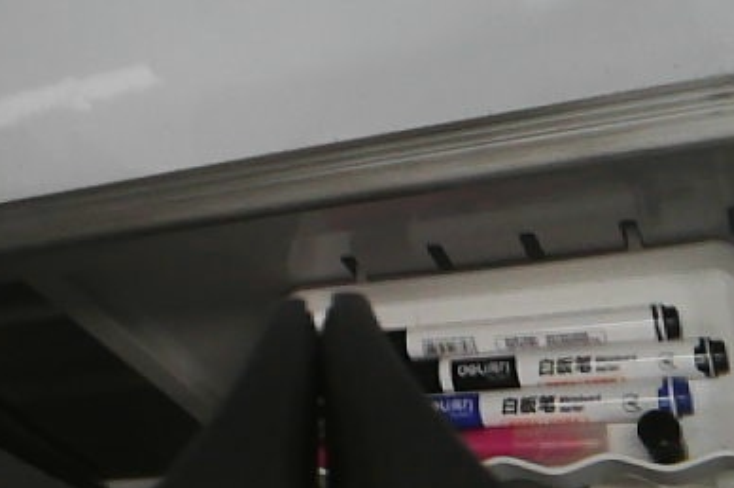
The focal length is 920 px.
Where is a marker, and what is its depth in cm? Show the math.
Pixel: (657, 322)
Edge pixels: (404, 341), (679, 321)
Span in pixels = sqrt((679 - 404)**2 + (341 - 321)**2) = 276 px
True span ~ 11.6 cm
Distance = focal length * true span / span in pixels = 920 * 11.6 / 276 = 38.7 cm
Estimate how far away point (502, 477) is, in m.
0.384
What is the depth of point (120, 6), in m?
0.303
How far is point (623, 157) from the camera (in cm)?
25.7
